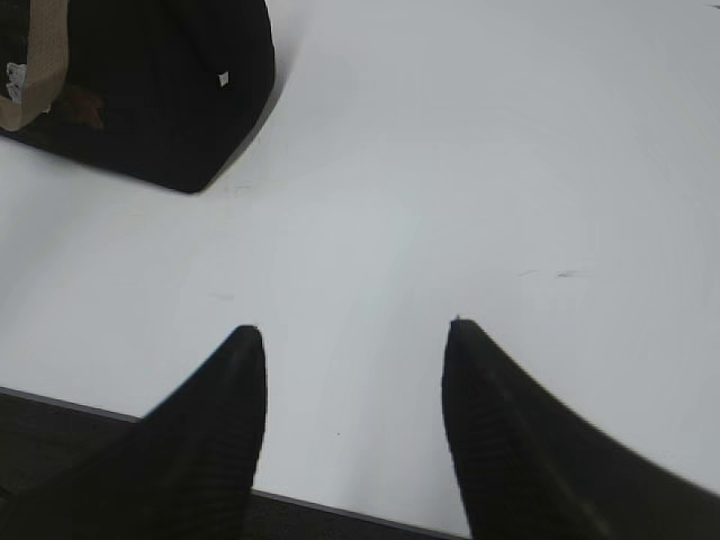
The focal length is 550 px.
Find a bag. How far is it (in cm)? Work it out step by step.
Position in the image: (169, 84)
Endpoints: (69, 51), (263, 107)
Size in pixels = sqrt((263 - 69)**2 + (107 - 51)**2) = 202 px
Real size ~ 15.3 cm
Distance = focal length * real size / size in pixels = 550 * 15.3 / 202 = 41.7 cm
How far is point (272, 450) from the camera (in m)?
0.337
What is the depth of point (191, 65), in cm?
39.6
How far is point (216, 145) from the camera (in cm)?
44.7
